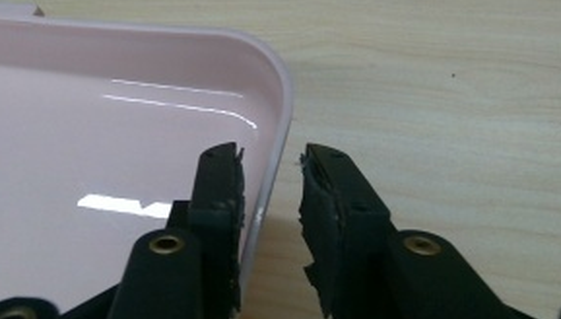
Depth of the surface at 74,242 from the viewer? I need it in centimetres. Approx. 13.4 cm.
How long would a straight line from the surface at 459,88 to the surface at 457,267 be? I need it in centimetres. Approx. 16.0 cm.
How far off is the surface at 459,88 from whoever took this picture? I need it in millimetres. Approx. 209 mm.
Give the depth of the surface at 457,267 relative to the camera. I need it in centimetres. Approx. 6.8 cm.
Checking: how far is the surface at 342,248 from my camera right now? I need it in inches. Approx. 3.0 in.
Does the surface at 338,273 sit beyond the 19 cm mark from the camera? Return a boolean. False
